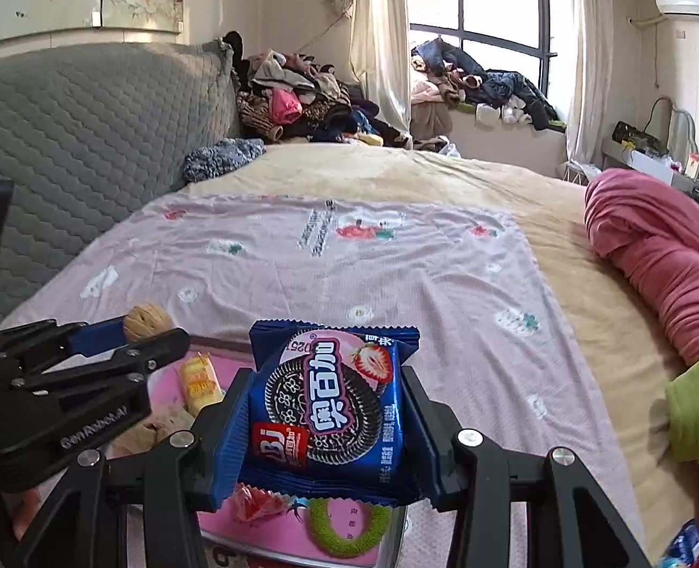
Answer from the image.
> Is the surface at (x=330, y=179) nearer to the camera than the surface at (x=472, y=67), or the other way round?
The surface at (x=330, y=179).
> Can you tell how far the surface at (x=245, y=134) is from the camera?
Roughly 1.53 m.
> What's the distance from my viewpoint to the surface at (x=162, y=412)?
Roughly 0.27 m.
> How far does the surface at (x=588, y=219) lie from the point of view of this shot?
Roughly 0.66 m.
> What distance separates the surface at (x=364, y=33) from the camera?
Roughly 1.88 m.
